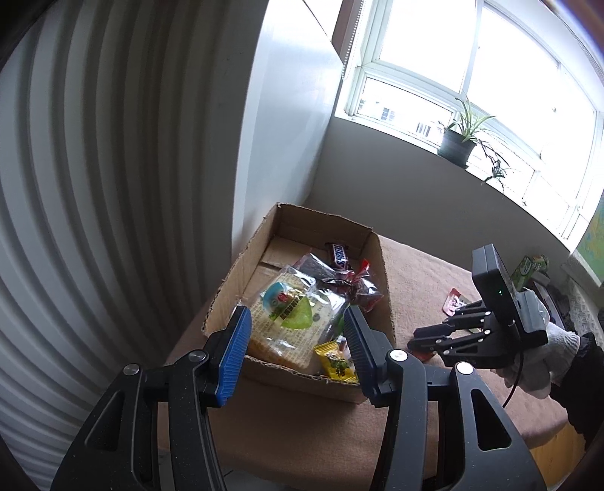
**Which is further into the scene, the cracker bag located at (291, 321) or the potted plant located at (459, 142)?**
potted plant

**closest to cam between the spot at pixel (433, 243) and the spot at pixel (114, 175)?**
spot at pixel (114, 175)

**Estimate the distance that separates the potted plant located at (459, 142) and the cracker bag located at (291, 321). Measure in mm. A rough figure will do. Just the number.**
858

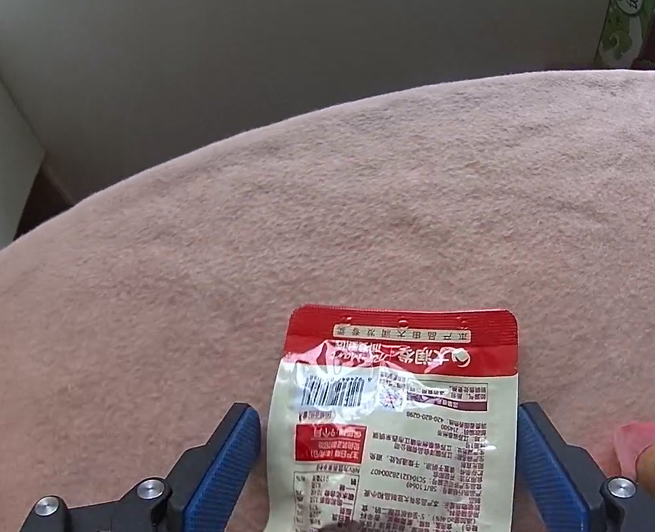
**Which is further into the scene, the pink cloth located at (456, 196) or the green carton located at (629, 13)?**
green carton

**closest to cam between the spot at pixel (574, 160) and the spot at pixel (347, 296)?**
spot at pixel (347, 296)

**Estimate the distance that separates the green carton located at (629, 13) and the pink cloth located at (456, 196). Measure in mm. A rough figure will do. Just the number.**
778

